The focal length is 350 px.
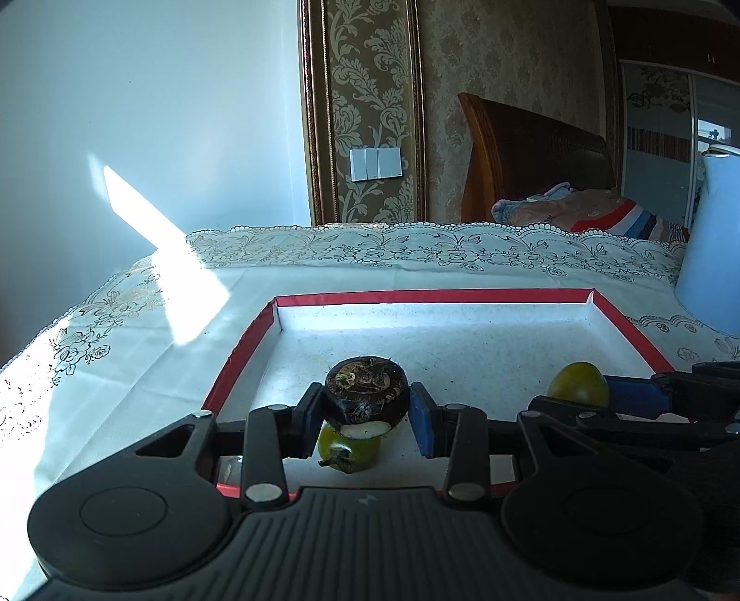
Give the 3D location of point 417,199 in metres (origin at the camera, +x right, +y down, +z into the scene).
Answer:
(0.165, -0.342, 1.052)

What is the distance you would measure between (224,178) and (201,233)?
0.17 metres

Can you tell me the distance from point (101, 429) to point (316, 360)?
0.19 m

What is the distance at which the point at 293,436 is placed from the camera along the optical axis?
103 mm

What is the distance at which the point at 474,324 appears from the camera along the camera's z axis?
12.05 inches

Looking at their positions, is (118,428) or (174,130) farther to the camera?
(174,130)

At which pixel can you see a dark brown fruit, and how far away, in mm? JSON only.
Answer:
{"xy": [366, 389], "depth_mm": 143}

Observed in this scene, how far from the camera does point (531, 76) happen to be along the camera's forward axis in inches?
50.03

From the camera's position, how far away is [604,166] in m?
1.88

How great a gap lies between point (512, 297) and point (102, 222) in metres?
0.84

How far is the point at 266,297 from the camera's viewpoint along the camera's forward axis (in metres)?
0.39

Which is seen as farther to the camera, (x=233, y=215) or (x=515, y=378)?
(x=233, y=215)

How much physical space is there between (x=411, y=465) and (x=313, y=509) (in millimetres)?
144

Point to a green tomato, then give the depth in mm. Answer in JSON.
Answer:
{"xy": [349, 451], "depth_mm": 167}

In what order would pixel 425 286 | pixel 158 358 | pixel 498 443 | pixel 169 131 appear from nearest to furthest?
pixel 498 443
pixel 158 358
pixel 425 286
pixel 169 131

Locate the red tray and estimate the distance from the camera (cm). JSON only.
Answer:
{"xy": [241, 352], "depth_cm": 24.0}

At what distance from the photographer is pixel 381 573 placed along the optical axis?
0.133 feet

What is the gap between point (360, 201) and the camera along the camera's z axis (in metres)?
0.94

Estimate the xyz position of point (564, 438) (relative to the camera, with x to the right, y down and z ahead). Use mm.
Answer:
(54, 35, 77)

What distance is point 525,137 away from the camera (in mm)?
1221
